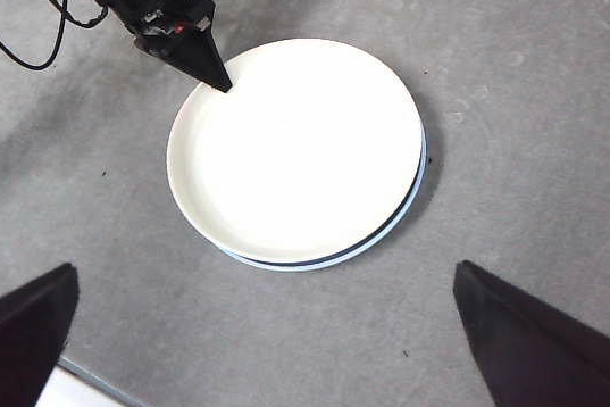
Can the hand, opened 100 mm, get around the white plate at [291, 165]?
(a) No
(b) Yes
a
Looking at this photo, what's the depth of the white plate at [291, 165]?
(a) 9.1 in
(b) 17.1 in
b
